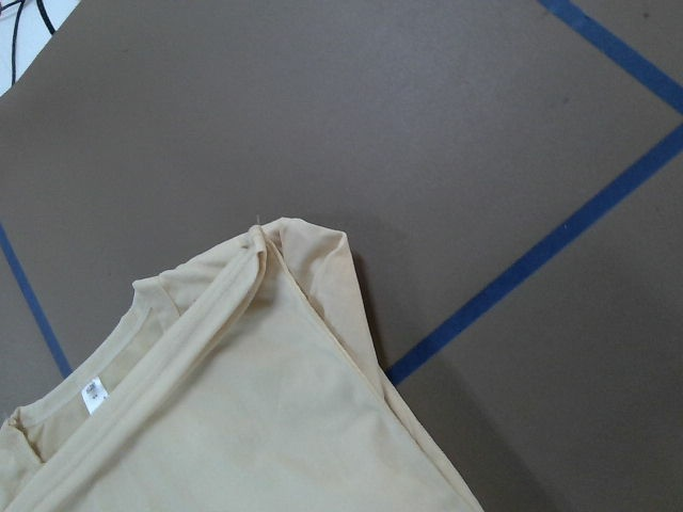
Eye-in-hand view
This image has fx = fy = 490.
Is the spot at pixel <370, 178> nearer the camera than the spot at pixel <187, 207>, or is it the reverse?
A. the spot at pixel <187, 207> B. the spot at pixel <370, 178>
B
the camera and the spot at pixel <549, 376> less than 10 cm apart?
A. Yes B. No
B
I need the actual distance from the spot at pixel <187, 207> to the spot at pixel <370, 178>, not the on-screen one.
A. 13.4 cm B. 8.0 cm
A
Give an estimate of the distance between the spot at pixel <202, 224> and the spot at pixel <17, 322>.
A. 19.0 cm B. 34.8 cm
A
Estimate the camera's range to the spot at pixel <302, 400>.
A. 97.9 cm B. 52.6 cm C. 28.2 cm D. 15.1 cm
C
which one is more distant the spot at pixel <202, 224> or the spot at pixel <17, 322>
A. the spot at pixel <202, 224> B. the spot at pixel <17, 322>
B
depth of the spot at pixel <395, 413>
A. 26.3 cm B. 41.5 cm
A
